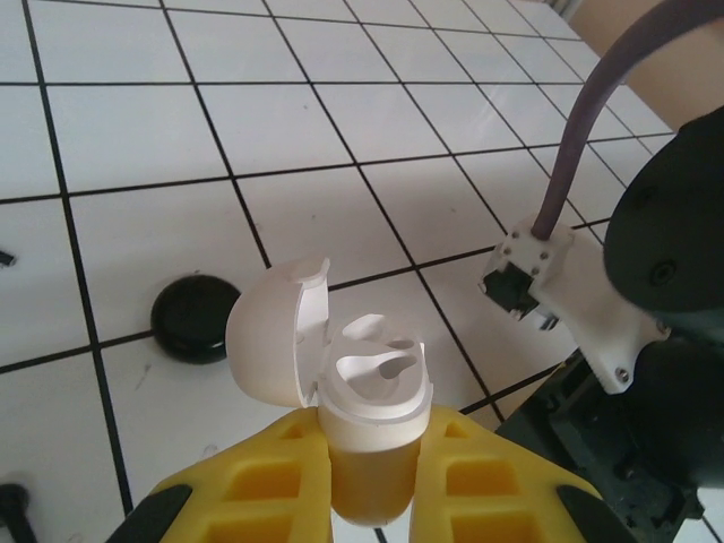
distance camera the white charging case at (373, 390)
Measure in millimeters. Leave out the unit.
Answer:
84
depth of the white tiled table at (136, 136)
Measure in millimeters. Leave out the unit.
Answer:
300
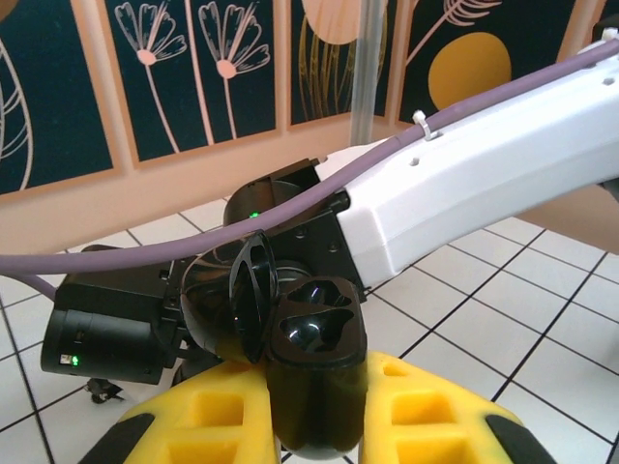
distance camera the black charging case at (319, 329)
Measure in millimeters. Leave out the unit.
Answer:
83
depth of the spot at pixel (353, 156)
Measure in millimeters. Leave out the unit.
Answer:
202
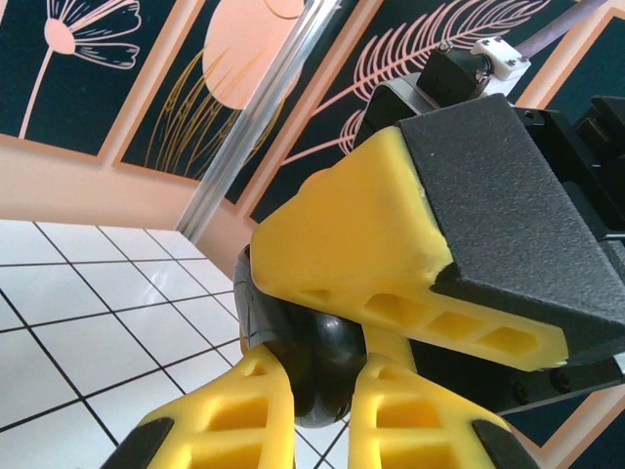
distance camera the charging case at (314, 342)
Measure in millimeters. Leave out the unit.
Answer:
80
depth of the spot at pixel (520, 84)
Measure in millimeters. Leave out the unit.
Answer:
624
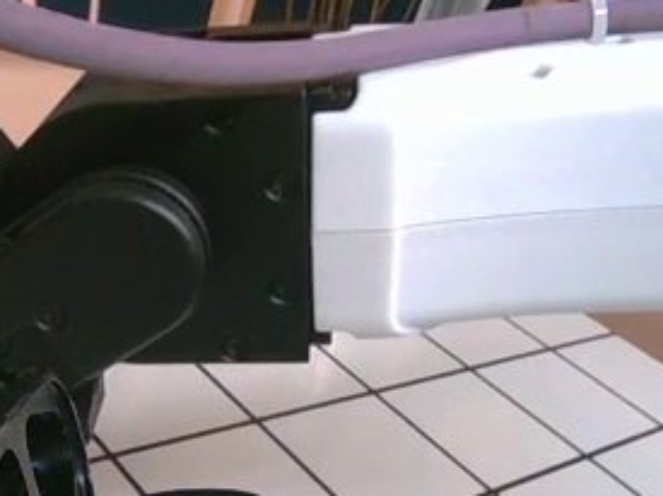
distance camera the spot at pixel (466, 372)
Measure in millimeters. Leave out the unit.
Answer:
680
depth of the spot at pixel (596, 352)
Measure in millimeters. Leave out the unit.
Answer:
780
